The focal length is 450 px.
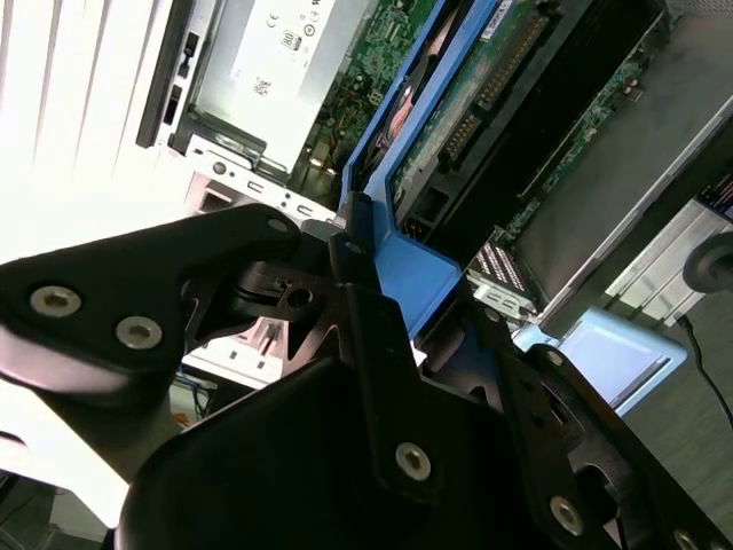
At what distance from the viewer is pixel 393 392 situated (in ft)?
0.248

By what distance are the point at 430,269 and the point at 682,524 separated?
7.8 centimetres

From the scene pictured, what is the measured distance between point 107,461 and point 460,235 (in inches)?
4.14

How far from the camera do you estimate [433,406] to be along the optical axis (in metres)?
0.085

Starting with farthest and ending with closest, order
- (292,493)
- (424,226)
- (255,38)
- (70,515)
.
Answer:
(70,515) > (255,38) > (424,226) > (292,493)

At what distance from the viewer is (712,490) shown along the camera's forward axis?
2181 mm

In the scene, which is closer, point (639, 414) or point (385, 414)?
point (385, 414)

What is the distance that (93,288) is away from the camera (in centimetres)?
7.1

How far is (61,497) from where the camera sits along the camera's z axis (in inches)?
80.22

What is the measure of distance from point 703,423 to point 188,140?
240.1cm

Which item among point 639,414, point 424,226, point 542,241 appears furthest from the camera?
point 639,414

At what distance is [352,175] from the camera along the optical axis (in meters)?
0.219

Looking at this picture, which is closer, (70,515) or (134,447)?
(134,447)

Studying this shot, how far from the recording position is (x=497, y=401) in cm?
9.2

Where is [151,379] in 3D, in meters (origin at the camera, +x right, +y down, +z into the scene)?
(-0.031, 0.015, 0.065)

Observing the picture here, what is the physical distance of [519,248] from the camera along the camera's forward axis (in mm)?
491

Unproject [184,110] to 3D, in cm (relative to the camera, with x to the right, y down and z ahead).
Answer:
(-11.8, -10.6, 29.5)

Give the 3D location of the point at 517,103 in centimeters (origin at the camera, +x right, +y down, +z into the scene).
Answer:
(4.0, -4.5, 12.1)

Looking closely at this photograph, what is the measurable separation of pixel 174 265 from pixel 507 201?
0.092 metres

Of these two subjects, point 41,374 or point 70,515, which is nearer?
point 41,374

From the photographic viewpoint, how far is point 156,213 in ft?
1.683

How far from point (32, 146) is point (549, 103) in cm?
54.3

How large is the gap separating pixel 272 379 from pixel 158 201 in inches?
11.28
